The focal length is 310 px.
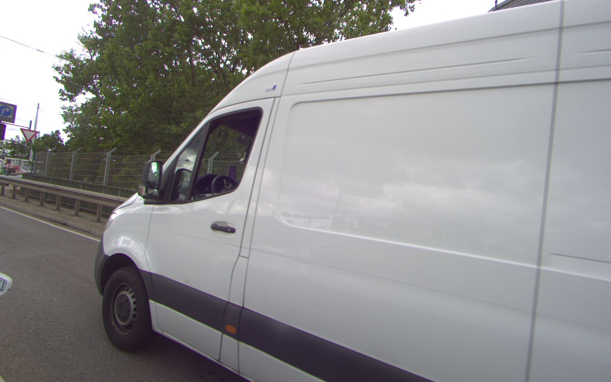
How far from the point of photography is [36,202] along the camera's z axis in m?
12.3

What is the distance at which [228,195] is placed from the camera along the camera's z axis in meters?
2.32

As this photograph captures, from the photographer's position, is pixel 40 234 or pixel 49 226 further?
pixel 49 226

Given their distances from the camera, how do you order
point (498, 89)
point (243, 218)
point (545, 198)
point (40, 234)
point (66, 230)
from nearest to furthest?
point (545, 198)
point (498, 89)
point (243, 218)
point (40, 234)
point (66, 230)

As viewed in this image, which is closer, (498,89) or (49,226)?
(498,89)

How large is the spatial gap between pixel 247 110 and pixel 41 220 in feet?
32.6

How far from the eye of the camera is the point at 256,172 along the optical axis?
293cm

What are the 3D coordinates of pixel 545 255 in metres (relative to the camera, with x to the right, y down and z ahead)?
(0.92, 0.21, 1.22)

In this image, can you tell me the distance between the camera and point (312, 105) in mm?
2025

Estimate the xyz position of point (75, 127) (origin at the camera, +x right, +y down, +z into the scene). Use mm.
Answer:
(-12116, -3615, 16414)

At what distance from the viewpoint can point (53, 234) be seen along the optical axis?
24.0 feet

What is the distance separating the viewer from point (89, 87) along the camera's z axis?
1964 cm

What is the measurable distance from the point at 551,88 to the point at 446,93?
0.44 m

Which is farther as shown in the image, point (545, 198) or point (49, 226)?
point (49, 226)

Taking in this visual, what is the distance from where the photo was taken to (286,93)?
2.16 meters

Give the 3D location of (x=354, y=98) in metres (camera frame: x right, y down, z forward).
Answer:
(0.28, -0.58, 1.86)

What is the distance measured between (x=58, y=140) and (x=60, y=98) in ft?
10.2

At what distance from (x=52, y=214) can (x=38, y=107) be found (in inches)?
1874

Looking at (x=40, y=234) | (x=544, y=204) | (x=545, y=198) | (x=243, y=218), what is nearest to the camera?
(x=545, y=198)

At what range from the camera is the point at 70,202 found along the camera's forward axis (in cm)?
1146

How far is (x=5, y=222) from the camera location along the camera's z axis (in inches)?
313

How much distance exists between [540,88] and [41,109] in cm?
5899

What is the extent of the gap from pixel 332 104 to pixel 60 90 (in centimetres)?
2354
